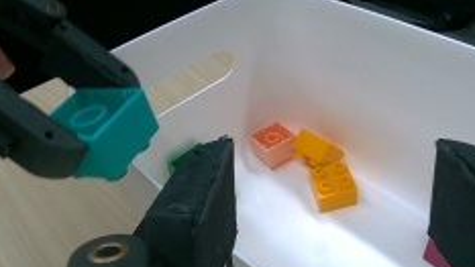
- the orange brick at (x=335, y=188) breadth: 3.1 cm
